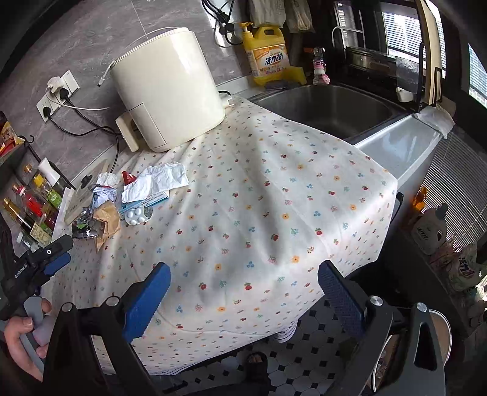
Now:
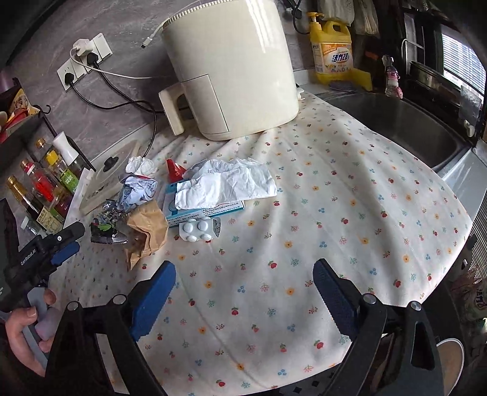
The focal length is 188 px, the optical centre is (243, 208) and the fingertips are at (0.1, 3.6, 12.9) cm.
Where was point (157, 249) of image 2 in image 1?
[114, 233]
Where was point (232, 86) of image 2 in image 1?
[163, 109]
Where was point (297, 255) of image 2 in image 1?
[196, 223]
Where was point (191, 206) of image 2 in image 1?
[131, 200]
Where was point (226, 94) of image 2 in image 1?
[159, 116]
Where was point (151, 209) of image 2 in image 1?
[108, 205]
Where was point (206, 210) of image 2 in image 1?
[143, 202]
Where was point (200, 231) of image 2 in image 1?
[137, 215]
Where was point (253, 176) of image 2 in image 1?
[173, 174]
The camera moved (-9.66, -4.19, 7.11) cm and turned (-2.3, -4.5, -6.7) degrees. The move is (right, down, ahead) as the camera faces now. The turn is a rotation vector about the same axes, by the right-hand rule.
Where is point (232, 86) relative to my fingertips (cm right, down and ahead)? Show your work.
Match in image 1: (163, 109)
Lens distortion: too large to triangulate
Depth: about 24.6 cm
Right of the camera: about -1.7 cm
Down from the camera: about -18.9 cm
From the fingertips = (right, down, depth) - fingertips = (-1.7, -18.9, 24.6) - (0.1, 3.6, 12.9) = (-1.8, -22.5, 11.7) cm
Would the fingertips close on that exact spot? no
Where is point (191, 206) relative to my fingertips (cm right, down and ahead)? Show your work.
Match in image 1: (131, 200)
Lens distortion: too large to triangulate
Depth: about 20.0 cm
Right of the camera = (x - centre x) * depth / focal length = (191 - 243) * 20.0 / 188 = -5.5 cm
Down from the camera = (y - centre y) * depth / focal length = (206 - 208) * 20.0 / 188 = -0.2 cm
From the fingertips = (right, down, depth) - fingertips = (-5.5, -0.2, 20.0) - (0.1, 3.6, 12.9) = (-5.6, -3.8, 7.1) cm
Would the fingertips close on that exact spot? no
